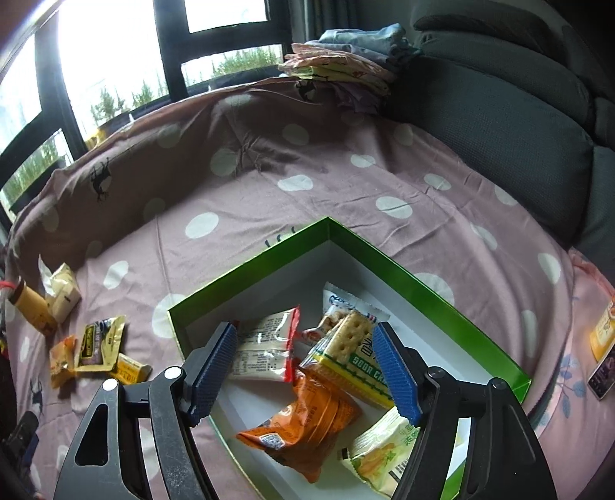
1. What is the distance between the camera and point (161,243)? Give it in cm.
38.5 cm
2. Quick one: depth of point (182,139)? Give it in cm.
45.9 cm
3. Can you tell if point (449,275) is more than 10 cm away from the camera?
Yes
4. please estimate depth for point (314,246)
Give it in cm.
27.8 cm
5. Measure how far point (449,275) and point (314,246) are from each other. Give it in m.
0.193 m
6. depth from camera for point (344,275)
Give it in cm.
29.4 cm
